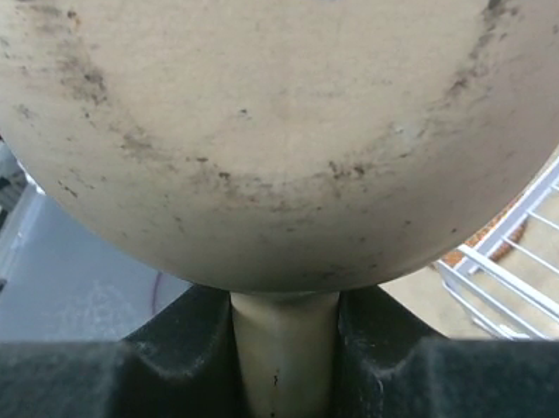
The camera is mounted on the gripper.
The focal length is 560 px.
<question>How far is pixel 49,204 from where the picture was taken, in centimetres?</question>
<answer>Close to 94.1cm.</answer>
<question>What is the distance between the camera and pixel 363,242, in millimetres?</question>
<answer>Roughly 73mm.</answer>
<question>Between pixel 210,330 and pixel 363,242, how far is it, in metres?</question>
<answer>Straight line: 0.028m.</answer>
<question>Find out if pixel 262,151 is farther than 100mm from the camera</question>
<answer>no</answer>
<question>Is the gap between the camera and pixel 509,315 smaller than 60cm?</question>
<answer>yes</answer>
